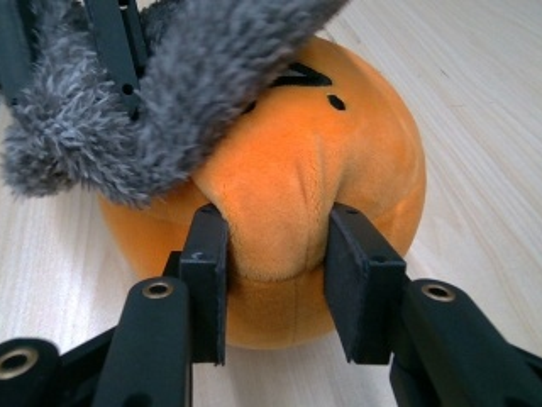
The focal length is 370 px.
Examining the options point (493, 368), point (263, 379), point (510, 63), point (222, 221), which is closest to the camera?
point (493, 368)

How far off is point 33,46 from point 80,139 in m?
0.031

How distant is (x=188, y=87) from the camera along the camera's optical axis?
91 mm

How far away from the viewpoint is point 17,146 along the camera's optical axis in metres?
0.086

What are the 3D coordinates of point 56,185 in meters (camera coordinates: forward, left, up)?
(0.093, 0.057, 0.005)

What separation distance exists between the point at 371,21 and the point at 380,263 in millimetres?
374

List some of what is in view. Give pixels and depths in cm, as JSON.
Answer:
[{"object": "orange plush toy", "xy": [337, 144], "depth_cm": 8.5}, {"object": "grey cloth", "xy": [160, 111], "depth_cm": 9.1}]

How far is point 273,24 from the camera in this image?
90 millimetres

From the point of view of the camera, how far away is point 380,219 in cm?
9.7

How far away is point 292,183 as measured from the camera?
0.264ft

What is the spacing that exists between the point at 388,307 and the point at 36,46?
0.104m

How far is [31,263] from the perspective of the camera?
161 millimetres

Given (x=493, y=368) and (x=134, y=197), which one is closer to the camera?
(x=493, y=368)

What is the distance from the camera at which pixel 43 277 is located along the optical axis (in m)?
0.159

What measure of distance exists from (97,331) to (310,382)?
0.091m

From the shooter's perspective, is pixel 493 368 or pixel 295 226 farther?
pixel 295 226

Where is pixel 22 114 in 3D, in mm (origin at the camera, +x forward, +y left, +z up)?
(84, 61, 22)

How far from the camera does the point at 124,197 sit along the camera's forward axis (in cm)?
8.9
